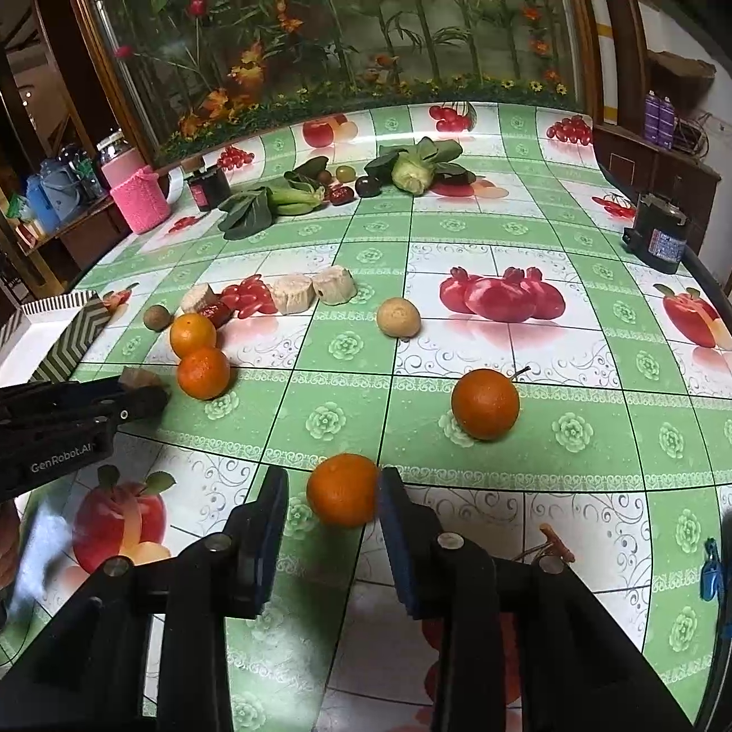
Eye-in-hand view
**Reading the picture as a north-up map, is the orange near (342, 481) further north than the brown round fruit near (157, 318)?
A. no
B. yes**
A

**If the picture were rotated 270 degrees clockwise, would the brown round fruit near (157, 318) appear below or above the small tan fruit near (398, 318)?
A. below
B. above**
A

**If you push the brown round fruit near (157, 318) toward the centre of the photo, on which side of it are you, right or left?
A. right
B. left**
B

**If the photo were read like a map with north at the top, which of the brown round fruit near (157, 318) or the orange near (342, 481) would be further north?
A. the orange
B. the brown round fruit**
B

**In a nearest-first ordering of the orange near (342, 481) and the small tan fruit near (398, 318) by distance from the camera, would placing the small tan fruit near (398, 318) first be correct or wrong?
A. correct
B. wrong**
B

